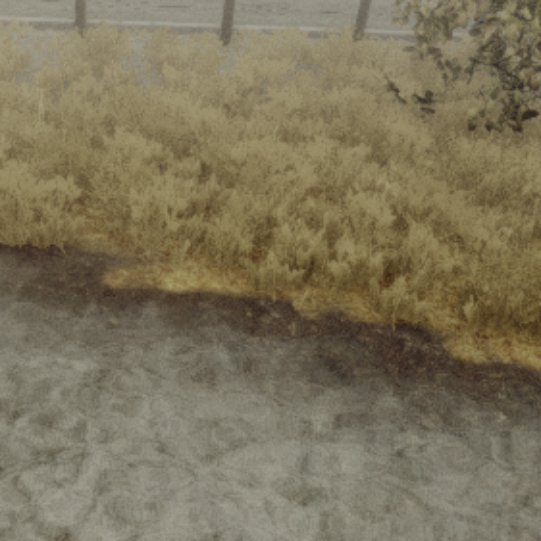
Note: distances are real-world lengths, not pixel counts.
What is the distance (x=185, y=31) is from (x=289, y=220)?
7122 mm

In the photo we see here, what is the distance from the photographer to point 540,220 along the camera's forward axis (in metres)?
6.62

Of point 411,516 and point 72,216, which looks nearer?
point 411,516

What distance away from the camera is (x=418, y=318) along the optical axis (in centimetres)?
505

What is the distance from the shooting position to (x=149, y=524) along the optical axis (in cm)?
319

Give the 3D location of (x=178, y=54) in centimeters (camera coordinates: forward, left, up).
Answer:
(926, 144, 325)

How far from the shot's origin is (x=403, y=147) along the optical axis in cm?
728

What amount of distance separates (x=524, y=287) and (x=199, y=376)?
2511 mm

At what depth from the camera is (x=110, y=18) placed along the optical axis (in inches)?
439

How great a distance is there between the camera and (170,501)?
3333mm

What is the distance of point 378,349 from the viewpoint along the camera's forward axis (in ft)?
15.5

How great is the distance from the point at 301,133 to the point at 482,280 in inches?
139

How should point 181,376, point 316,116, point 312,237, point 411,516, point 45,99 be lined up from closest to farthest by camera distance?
point 411,516 < point 181,376 < point 312,237 < point 45,99 < point 316,116

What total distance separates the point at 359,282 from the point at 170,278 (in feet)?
5.17

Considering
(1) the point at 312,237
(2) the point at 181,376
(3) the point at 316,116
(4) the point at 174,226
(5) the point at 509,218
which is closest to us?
(2) the point at 181,376

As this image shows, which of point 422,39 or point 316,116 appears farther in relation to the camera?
point 422,39

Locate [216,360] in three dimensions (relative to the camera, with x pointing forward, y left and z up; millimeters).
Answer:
(4326, 400, -640)

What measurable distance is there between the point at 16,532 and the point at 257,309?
2454mm

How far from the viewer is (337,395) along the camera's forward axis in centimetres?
426

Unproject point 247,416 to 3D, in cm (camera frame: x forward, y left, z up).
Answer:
(396, 17, -94)

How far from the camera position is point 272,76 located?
8.69 m

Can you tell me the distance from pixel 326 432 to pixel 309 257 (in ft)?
5.36

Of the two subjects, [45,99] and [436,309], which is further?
[45,99]
